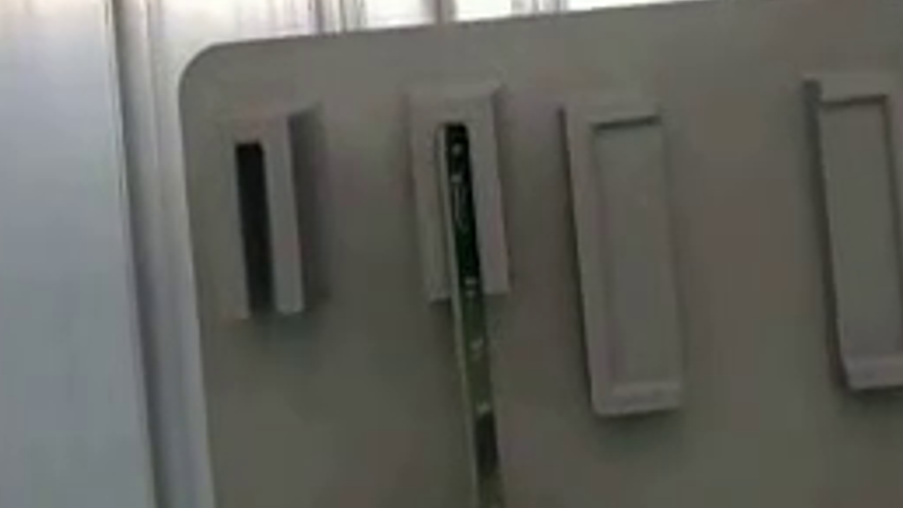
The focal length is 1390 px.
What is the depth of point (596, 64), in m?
0.268
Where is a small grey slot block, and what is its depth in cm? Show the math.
Pixel: (859, 110)
Opposite edges: (856, 74), (890, 388)
Size in the image = √((890 - 856)² + (388 - 74)²) = 316 px
True size ≈ 5.8 cm
Depth = focal length × true size / size in the image = 1390 × 5.8 / 316 = 25.5 cm
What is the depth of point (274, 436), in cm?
26.4
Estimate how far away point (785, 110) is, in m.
0.269
